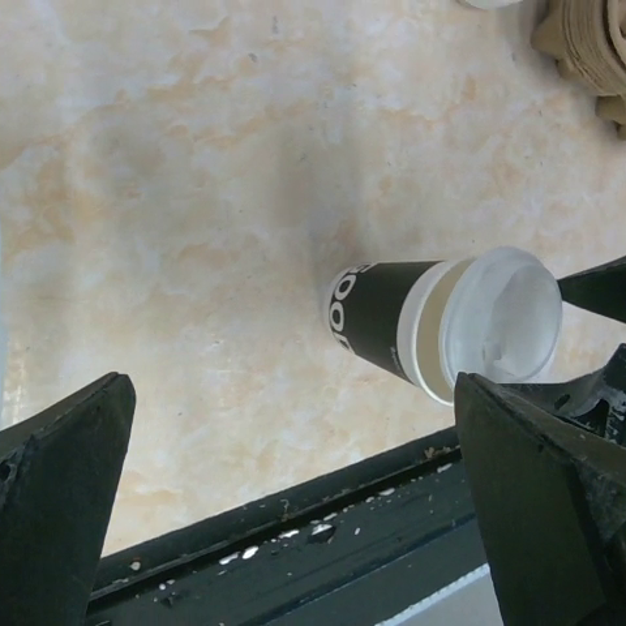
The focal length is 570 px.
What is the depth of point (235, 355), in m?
0.371
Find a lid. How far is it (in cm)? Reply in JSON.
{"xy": [506, 320], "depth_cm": 30.0}
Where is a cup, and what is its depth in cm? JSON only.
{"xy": [376, 320], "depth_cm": 33.6}
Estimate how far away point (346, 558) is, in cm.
44.5
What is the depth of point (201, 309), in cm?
35.4
